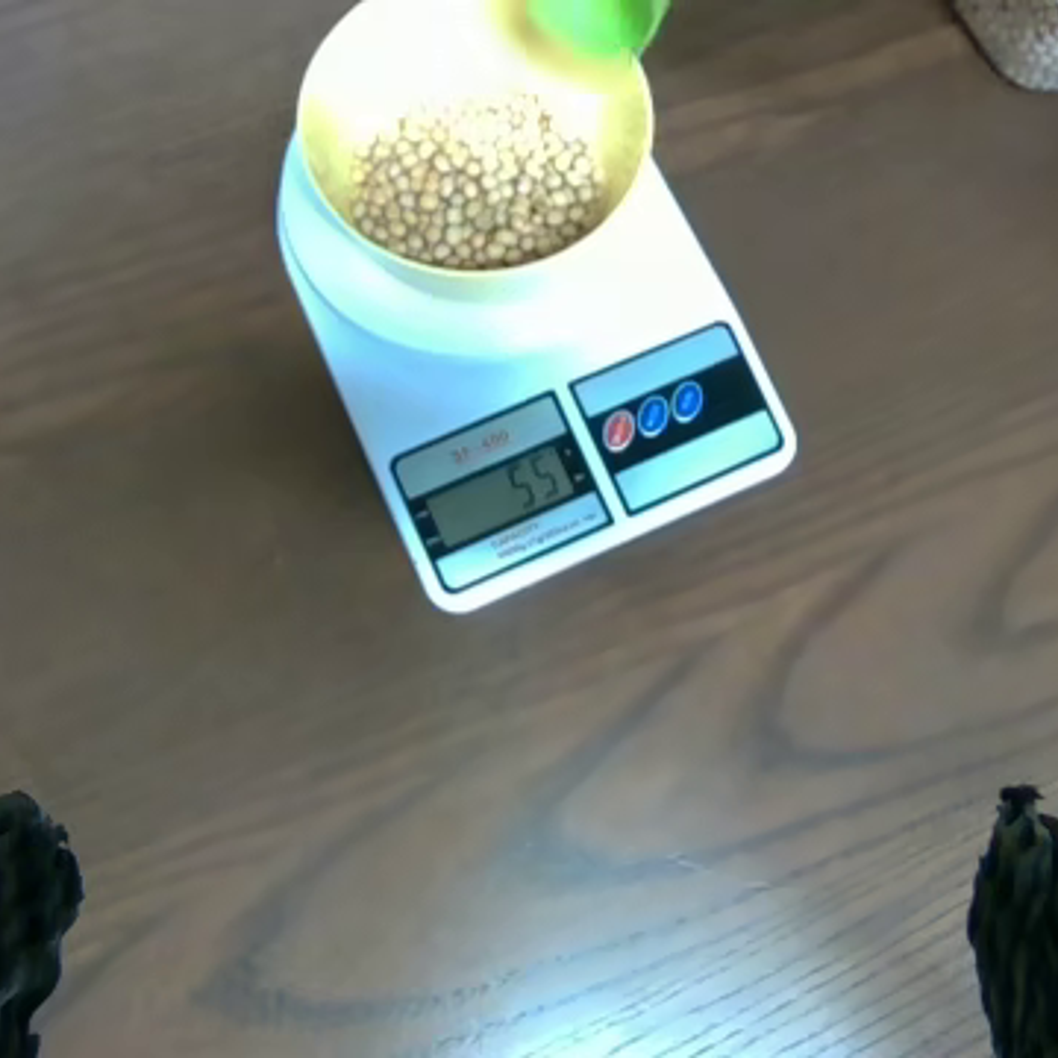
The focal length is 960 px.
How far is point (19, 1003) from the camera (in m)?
0.09
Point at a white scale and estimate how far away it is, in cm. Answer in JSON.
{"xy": [568, 412], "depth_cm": 35.8}
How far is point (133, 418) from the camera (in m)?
0.38
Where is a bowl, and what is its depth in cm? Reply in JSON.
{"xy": [418, 54], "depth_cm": 34.5}
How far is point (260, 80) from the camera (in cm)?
41.5
